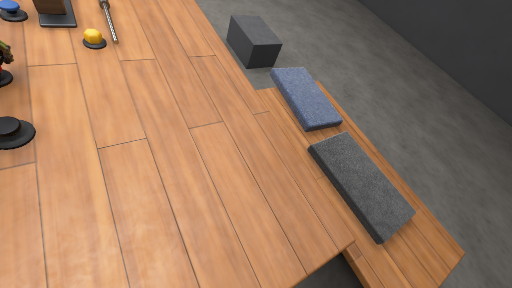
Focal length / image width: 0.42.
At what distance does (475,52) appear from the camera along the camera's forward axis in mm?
3570

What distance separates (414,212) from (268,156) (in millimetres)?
872

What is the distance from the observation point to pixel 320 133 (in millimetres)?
1331

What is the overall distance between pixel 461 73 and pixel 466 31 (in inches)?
25.37

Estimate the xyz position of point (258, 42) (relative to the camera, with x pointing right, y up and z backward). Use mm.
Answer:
(24, 963, -2139)

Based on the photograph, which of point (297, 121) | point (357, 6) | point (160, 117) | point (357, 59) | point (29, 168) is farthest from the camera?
point (357, 6)

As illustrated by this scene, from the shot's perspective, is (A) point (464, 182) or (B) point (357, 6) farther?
(B) point (357, 6)

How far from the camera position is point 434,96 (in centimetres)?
325.8

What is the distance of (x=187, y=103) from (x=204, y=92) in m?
0.092

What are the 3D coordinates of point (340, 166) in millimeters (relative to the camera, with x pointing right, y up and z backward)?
(434, -115, -1157)

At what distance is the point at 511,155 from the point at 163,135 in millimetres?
4232

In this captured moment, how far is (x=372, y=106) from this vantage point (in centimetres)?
261.3

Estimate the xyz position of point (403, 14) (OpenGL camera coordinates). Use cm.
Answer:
(278.0, 244.1, -425.1)

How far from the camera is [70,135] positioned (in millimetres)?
630

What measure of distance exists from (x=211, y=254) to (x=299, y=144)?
0.800 meters

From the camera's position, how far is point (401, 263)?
0.999 m

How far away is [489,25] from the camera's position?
3.375 meters

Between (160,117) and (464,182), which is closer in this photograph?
(160,117)

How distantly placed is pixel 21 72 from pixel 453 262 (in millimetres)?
1891

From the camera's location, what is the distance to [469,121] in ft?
10.265

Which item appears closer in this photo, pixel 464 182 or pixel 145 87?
pixel 145 87

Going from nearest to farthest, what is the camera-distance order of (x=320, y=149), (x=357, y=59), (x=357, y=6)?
(x=320, y=149)
(x=357, y=59)
(x=357, y=6)

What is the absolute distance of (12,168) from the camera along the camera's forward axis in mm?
544
